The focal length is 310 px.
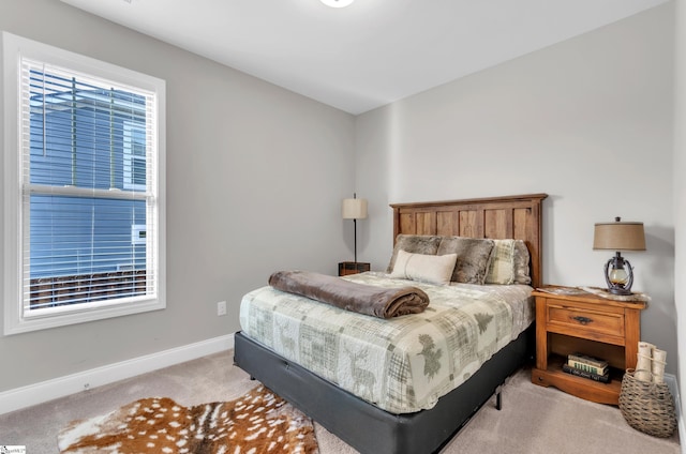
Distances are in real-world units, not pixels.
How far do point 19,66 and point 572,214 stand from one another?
13.2ft

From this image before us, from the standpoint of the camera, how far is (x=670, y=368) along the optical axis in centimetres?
210

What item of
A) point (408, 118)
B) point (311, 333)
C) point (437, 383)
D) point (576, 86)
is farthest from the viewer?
point (408, 118)

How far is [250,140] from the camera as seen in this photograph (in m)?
3.13

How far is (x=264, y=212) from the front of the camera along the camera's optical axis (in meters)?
3.24

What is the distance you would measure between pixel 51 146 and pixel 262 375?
207 cm

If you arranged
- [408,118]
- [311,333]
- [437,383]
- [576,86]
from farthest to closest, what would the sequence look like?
[408,118]
[576,86]
[311,333]
[437,383]

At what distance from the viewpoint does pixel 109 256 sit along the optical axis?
234cm

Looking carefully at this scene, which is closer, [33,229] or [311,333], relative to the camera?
[311,333]

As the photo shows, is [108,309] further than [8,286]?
Yes

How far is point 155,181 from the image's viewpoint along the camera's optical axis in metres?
2.54

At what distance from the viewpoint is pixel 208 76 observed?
2.84m

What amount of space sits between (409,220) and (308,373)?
227 cm

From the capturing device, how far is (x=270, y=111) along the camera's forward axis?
3.29 meters

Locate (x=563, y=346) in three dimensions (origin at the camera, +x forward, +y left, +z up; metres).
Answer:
(2.59, -1.81, -0.98)

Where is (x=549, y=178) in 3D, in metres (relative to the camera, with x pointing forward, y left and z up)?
(2.66, -1.74, 0.41)

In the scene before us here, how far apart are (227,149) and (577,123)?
2991mm

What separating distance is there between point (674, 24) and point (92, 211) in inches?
165

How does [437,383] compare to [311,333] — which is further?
[311,333]

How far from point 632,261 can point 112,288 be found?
12.5 ft

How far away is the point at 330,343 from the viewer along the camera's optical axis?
1.60m

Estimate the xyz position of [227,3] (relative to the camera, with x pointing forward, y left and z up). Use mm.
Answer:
(2133, 781, 1514)

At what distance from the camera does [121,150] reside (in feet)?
7.85
